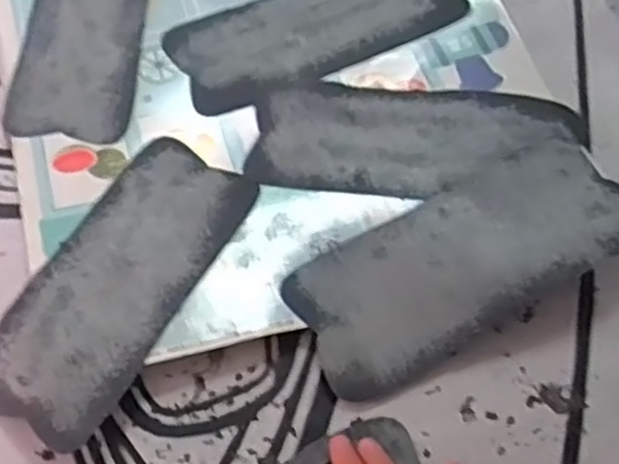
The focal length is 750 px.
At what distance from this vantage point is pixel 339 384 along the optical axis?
47.1cm

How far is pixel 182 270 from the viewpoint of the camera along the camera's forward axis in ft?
1.610

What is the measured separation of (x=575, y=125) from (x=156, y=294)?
325 millimetres

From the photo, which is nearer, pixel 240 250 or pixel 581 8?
pixel 240 250

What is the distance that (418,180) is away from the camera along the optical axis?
538 millimetres

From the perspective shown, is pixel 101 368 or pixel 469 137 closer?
pixel 101 368

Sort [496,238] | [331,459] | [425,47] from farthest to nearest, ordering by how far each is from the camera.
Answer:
[425,47] → [496,238] → [331,459]

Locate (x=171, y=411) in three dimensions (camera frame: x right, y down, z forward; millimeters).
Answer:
(-88, 114, 463)

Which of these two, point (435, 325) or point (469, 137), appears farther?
point (469, 137)

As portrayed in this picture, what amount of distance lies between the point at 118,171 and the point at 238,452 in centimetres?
21.9

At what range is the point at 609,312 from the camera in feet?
1.666

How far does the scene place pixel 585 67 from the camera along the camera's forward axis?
2.015 ft

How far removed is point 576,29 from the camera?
24.75 inches

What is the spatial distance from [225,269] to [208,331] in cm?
4.7

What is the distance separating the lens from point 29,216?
508mm

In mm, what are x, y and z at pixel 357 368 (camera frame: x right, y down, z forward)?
(28, 86, 474)

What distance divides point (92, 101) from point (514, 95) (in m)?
0.318

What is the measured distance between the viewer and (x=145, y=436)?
453 mm

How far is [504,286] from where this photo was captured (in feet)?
1.589

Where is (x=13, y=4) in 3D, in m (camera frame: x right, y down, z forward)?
(-0.253, -0.195, 0.617)

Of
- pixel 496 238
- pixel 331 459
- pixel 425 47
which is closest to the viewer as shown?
pixel 331 459

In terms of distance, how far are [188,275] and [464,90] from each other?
253mm

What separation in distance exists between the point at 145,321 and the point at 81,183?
125 mm
